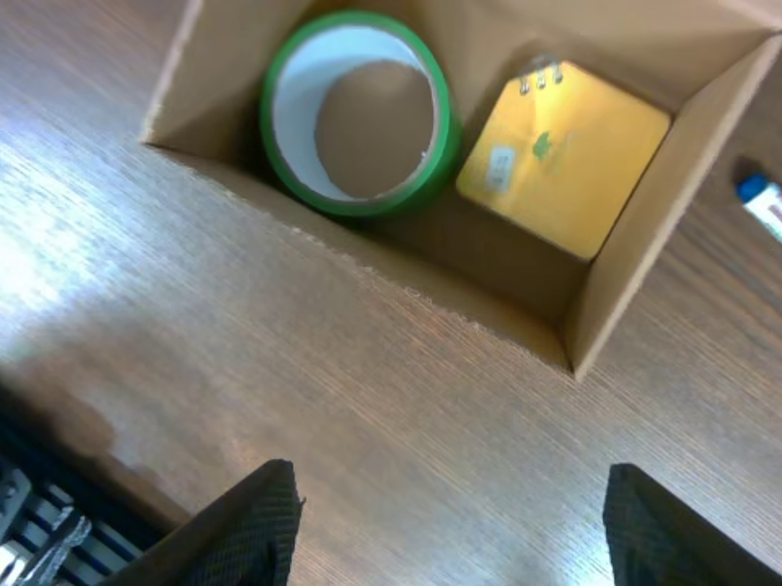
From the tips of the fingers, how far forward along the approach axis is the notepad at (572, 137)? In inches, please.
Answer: Around 7.7 inches forward.
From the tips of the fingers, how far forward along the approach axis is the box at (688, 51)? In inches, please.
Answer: Around 6.1 inches forward.
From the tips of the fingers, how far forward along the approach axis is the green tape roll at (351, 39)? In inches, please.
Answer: Around 8.2 inches forward.
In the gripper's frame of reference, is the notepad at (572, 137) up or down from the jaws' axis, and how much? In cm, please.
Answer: Move the gripper 3.2 centimetres up.
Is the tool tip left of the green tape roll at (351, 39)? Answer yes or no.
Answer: no
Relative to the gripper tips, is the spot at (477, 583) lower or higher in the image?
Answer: The spot at (477, 583) is lower in the image.
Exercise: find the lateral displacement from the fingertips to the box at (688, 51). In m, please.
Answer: Looks like 0.091 metres to the right.
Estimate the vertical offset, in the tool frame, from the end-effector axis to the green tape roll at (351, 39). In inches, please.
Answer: It's 3.0 inches up.
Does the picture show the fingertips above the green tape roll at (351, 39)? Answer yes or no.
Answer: No.
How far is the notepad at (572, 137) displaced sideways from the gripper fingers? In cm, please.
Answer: Roughly 5.7 centimetres to the right.
